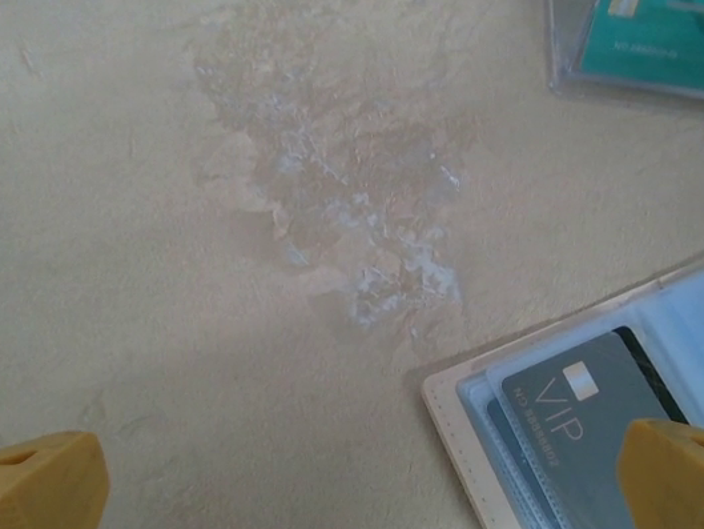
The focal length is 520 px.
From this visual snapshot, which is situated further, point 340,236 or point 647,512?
point 340,236

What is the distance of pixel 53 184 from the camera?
0.194 m

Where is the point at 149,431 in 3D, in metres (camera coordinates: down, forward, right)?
(0.053, 0.165, -0.064)

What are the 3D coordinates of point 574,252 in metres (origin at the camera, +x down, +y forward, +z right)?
(-0.005, 0.199, 0.086)

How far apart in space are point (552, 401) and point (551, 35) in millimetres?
171

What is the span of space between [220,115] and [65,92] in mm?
64

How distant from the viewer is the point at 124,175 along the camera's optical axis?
19.8 centimetres

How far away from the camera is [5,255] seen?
0.183m

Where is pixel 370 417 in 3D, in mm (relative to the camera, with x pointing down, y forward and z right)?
(50, 171, 6)

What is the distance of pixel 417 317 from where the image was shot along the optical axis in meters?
0.185

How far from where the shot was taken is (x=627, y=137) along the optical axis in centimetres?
22.1

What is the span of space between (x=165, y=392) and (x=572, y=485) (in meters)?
0.131

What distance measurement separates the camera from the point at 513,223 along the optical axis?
0.662 feet

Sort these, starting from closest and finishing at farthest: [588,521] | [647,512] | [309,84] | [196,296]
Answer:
[647,512] → [588,521] → [196,296] → [309,84]

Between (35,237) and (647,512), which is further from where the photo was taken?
(35,237)

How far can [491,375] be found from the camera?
0.168 m

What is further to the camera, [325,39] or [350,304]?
[325,39]

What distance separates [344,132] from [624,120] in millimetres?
124

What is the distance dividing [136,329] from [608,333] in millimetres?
162

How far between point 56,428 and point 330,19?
7.75 inches

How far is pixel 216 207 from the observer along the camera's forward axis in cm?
19.6

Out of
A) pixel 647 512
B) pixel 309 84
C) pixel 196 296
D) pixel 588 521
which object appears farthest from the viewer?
pixel 309 84

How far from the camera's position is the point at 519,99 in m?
0.225
